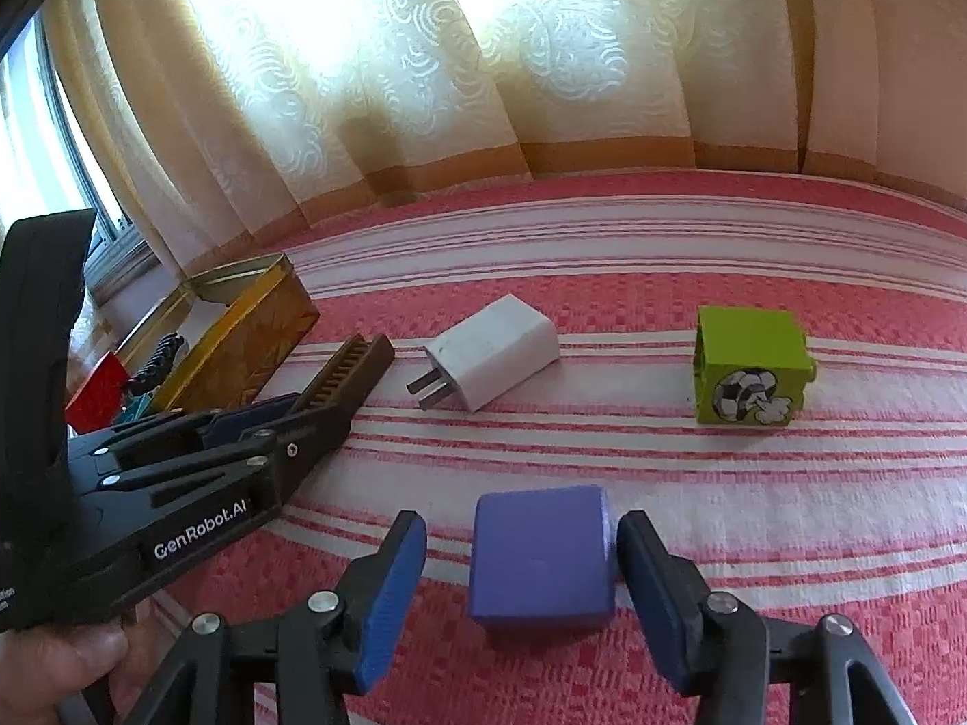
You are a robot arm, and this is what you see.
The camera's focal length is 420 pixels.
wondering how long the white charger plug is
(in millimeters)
I'd say 65mm.

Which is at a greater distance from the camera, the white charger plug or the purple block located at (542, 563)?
the white charger plug

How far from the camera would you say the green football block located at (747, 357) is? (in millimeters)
The camera is 121mm from the green football block located at (747, 357).

